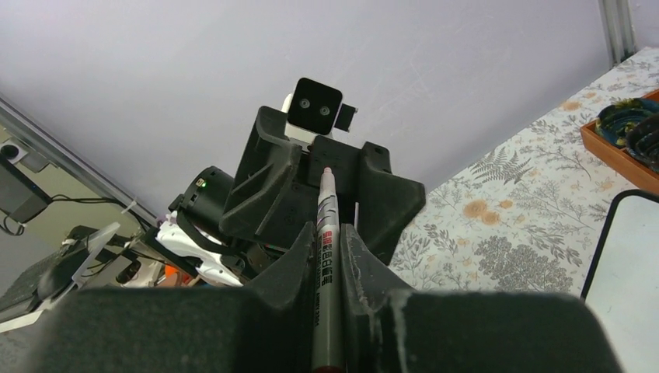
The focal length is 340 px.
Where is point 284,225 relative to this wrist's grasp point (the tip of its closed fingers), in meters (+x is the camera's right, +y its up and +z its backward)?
(-0.030, -0.004, -0.066)

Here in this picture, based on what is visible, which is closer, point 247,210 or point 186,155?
point 247,210

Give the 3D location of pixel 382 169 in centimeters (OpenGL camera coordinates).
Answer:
(3.7, 1.6, -25.0)

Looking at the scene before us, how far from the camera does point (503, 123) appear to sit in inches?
29.91

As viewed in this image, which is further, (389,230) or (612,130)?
(612,130)

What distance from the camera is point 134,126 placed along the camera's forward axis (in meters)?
0.620

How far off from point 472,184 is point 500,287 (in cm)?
24.5

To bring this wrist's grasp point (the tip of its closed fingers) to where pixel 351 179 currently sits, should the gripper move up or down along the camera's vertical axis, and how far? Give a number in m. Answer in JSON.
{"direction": "up", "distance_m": 0.027}

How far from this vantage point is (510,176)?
2.121 feet

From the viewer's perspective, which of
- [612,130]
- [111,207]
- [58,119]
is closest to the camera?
[612,130]

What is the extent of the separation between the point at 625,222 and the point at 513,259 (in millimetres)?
234

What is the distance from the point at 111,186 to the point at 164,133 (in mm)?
157

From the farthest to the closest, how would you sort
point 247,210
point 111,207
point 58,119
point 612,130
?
point 111,207, point 58,119, point 612,130, point 247,210

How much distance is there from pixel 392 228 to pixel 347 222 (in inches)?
2.72

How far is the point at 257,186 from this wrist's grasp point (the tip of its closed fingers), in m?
0.064

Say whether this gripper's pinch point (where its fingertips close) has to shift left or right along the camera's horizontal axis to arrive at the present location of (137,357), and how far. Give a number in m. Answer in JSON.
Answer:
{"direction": "left", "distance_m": 0.017}

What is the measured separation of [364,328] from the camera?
5.2cm

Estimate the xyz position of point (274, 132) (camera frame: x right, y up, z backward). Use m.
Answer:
(-0.039, 0.039, -0.226)

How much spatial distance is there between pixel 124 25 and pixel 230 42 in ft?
0.544

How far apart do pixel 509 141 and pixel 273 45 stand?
52.0cm

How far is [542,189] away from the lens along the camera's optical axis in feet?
1.911

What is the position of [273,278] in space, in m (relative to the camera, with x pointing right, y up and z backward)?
(-0.015, -0.023, -0.086)

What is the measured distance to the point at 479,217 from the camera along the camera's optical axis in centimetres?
62.3

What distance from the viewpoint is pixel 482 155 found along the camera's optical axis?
0.732 meters

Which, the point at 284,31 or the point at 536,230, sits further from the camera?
the point at 284,31

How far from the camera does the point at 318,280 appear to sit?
0.108m

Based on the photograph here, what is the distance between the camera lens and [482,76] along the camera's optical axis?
2.282ft
